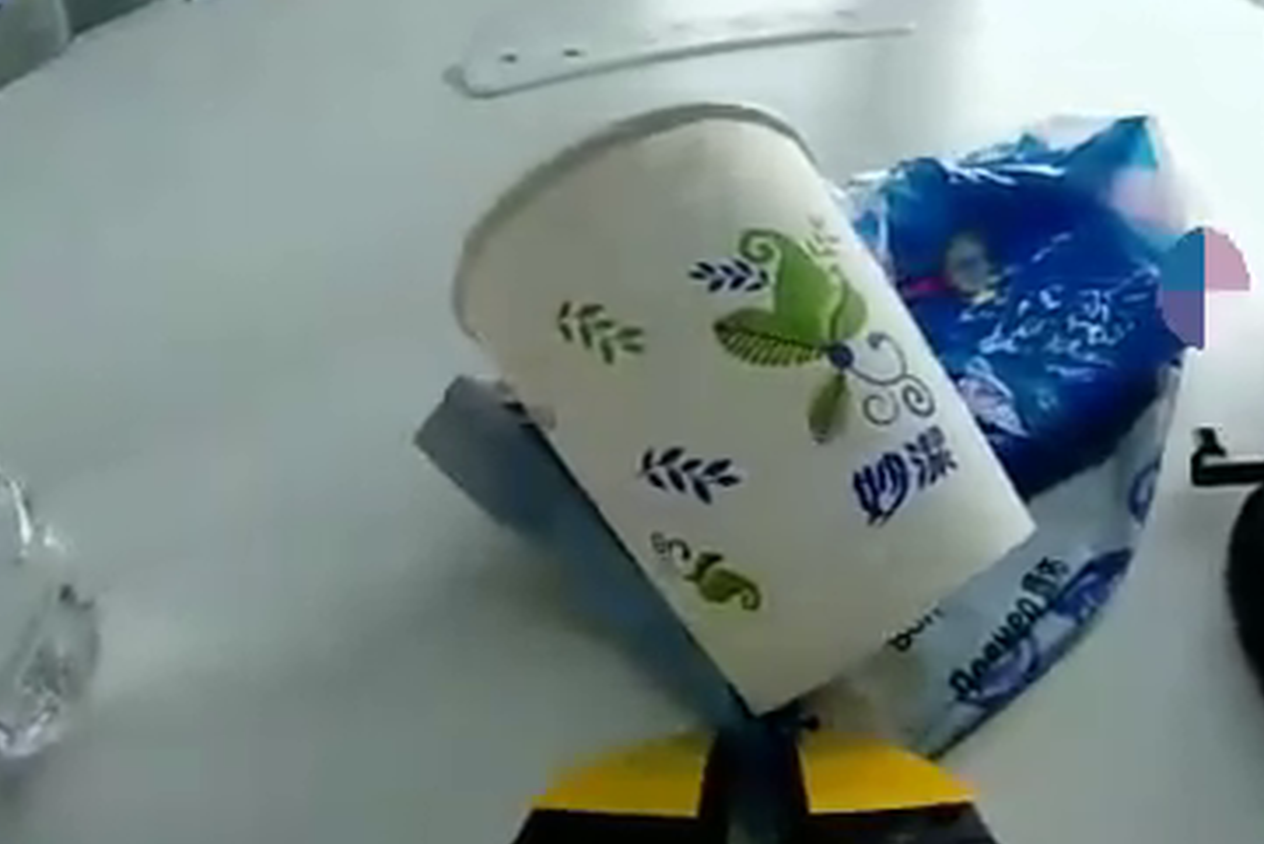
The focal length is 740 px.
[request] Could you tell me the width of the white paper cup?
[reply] 5.4 cm
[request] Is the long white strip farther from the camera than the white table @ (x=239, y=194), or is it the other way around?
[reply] The long white strip
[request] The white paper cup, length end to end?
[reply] 8.2 cm
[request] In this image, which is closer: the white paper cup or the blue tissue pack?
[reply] The white paper cup
